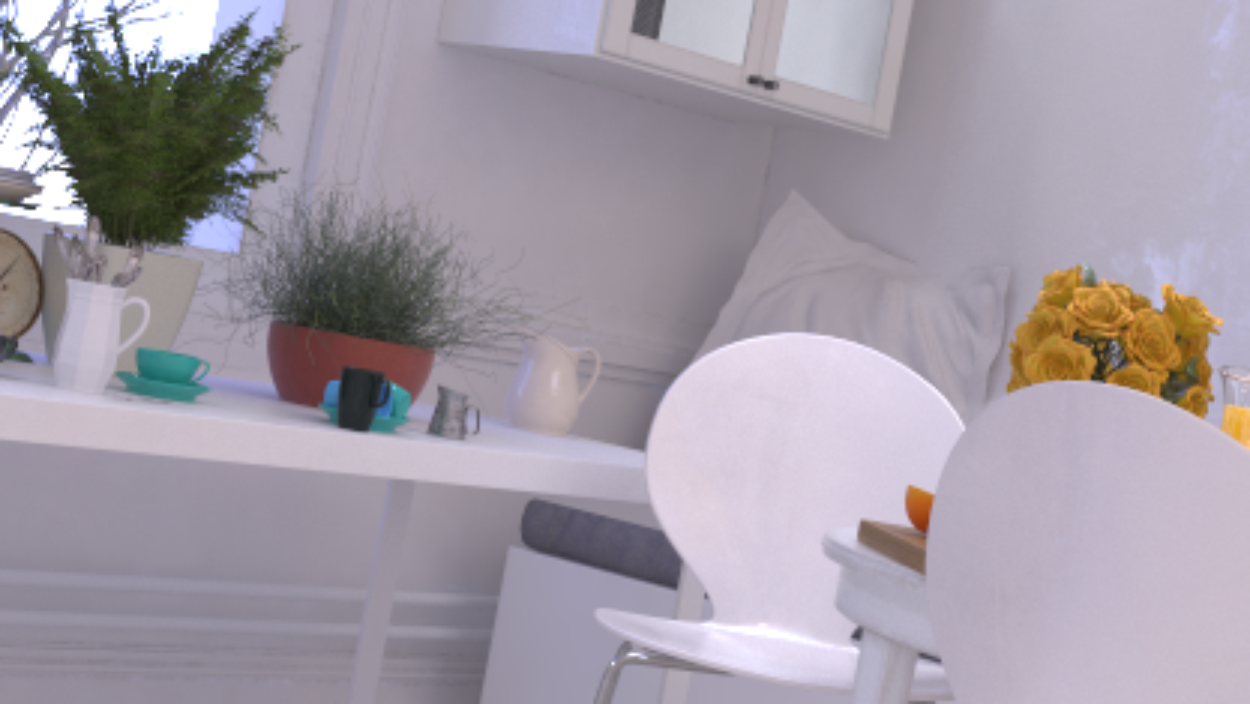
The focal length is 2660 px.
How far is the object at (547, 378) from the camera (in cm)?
414.1
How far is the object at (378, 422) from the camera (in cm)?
344.9
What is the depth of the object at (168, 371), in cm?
333.7
